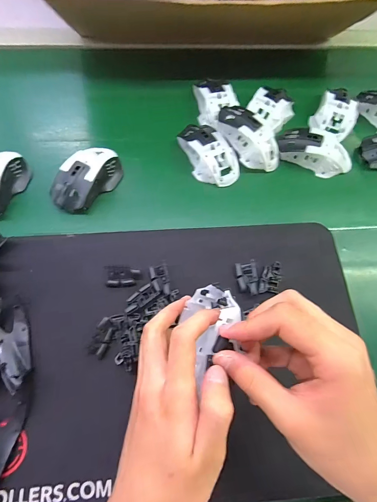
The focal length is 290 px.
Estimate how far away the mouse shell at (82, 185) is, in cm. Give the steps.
Edge pixels: (54, 204), (117, 154)
True size ≈ 11.6 cm
Apparent size = √((117 - 54)² + (204 - 154)²) = 80 px
Distance from the camera = focal length × true size / apparent size = 290 × 11.6 / 80 = 42.0 cm
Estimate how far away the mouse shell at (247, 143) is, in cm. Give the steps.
Edge pixels: (227, 106), (272, 171)
True size ≈ 11.6 cm
Apparent size = √((272 - 227)² + (171 - 106)²) = 79 px
Distance from the camera = focal length × true size / apparent size = 290 × 11.6 / 79 = 42.6 cm
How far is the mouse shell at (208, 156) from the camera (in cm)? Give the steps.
Edge pixels: (193, 124), (222, 187)
True size ≈ 10.4 cm
Apparent size = √((222 - 193)² + (187 - 124)²) = 69 px
Distance from the camera = focal length × true size / apparent size = 290 × 10.4 / 69 = 43.7 cm
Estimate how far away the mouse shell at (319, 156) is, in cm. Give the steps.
Edge pixels: (279, 135), (351, 169)
True size ≈ 12.1 cm
Apparent size = √((351 - 279)² + (169 - 135)²) = 80 px
Distance from the camera = focal length × true size / apparent size = 290 × 12.1 / 80 = 43.9 cm
